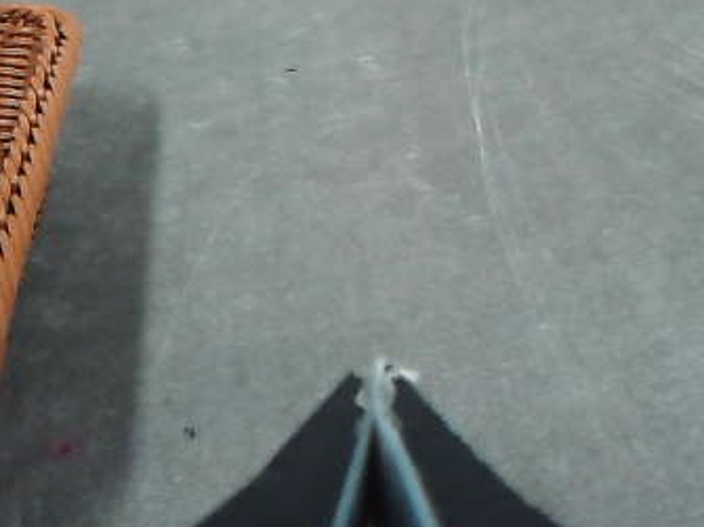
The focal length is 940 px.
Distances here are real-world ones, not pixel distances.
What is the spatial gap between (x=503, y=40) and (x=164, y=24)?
20.0 cm

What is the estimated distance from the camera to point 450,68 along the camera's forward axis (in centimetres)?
47.9

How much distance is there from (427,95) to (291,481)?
1.243 feet

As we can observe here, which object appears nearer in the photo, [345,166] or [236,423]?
[236,423]

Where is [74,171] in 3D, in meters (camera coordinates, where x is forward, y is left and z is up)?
(0.427, 0.124, 0.042)

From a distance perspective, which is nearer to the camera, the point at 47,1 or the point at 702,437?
the point at 702,437

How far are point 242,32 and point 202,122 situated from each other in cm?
10.5

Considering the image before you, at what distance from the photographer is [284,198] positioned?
397 millimetres

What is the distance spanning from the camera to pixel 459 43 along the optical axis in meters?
0.501

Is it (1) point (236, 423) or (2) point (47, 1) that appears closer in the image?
(1) point (236, 423)

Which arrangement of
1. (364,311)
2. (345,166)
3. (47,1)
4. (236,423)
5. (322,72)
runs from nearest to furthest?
1. (236,423)
2. (364,311)
3. (345,166)
4. (322,72)
5. (47,1)

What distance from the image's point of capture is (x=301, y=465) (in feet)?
0.329

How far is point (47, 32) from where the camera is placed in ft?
1.251

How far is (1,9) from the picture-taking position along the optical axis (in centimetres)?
40.1

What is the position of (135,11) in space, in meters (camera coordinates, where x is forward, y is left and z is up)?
(0.575, 0.132, 0.154)

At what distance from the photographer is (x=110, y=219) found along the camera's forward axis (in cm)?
39.4

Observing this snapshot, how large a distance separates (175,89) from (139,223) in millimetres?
120

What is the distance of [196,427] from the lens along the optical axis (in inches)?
11.77

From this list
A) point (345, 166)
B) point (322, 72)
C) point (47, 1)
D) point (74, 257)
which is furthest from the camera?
point (47, 1)

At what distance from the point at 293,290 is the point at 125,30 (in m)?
0.273

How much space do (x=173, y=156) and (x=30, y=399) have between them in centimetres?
15.1

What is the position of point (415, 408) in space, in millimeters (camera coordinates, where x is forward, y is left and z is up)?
(117, -8, -18)

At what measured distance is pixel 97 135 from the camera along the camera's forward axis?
45.0 cm
